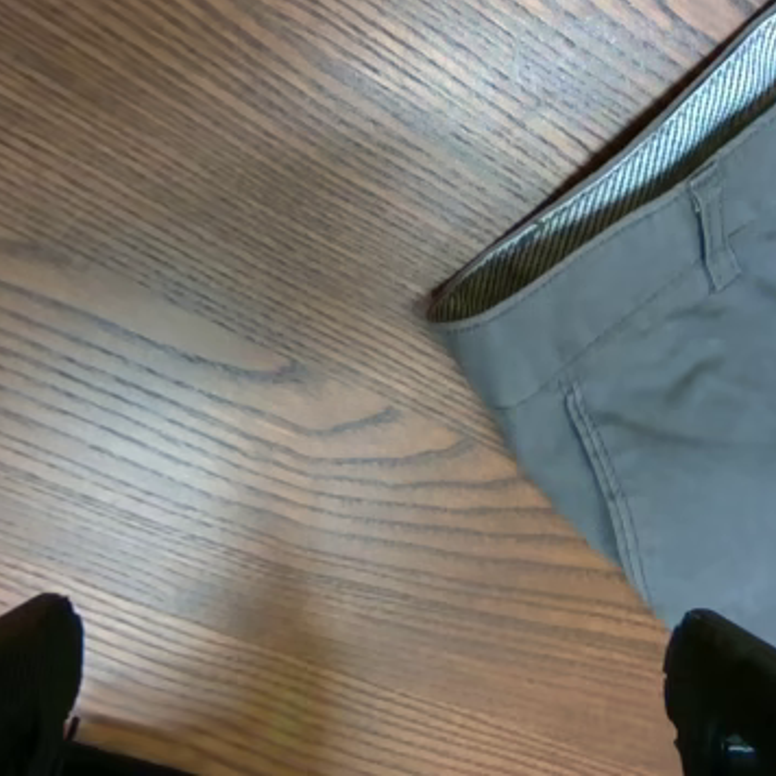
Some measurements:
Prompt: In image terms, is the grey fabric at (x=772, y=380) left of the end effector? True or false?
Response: false

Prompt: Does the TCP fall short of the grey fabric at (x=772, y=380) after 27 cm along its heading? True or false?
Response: false

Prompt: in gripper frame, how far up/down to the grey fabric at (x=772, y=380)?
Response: 4.1 cm down

